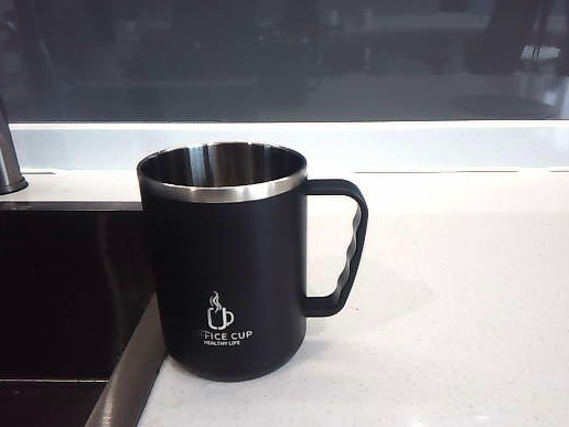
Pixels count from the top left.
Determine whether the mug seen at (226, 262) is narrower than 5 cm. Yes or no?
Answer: no
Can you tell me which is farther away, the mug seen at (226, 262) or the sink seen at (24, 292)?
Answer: sink
